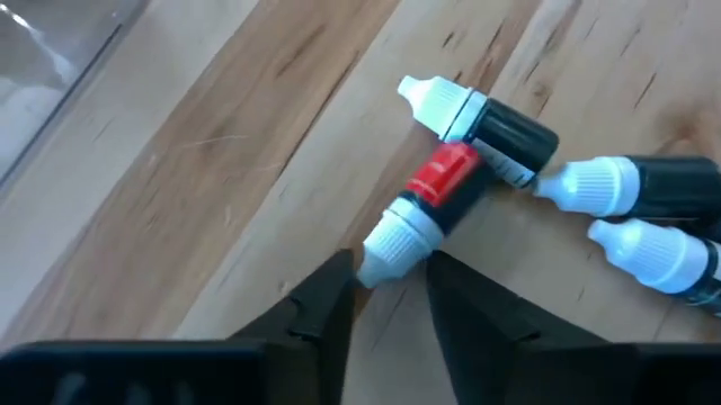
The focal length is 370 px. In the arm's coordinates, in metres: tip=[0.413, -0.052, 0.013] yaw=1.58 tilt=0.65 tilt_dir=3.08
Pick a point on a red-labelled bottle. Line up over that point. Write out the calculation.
Red-labelled bottle: at (434, 196)
Going straight down, the gripper lands at: (396, 269)
Error right in the image ≈ 0.009 m
Error up in the image ≈ 0.019 m
Image right, in the arm's axes = (cos(yaw), sin(yaw)) = (cos(1.58), sin(1.58)) = (-0.009, 1.000)
Image up, in the arm's axes = (-sin(yaw), cos(yaw)) = (-1.000, -0.009)
Move = error right × image right + error up × image up = 0.009 × (-0.009, 1.000) + 0.019 × (-1.000, -0.009) = (-0.019, 0.009) m
Target = tip + move = (0.413, -0.052) + (-0.019, 0.009) = (0.394, -0.043) m
Distance to move = √((-0.019)² + 0.009²) = 0.021 m
Already lined up (within 0.02 m)? 0.021 ≥ 0.02, so no
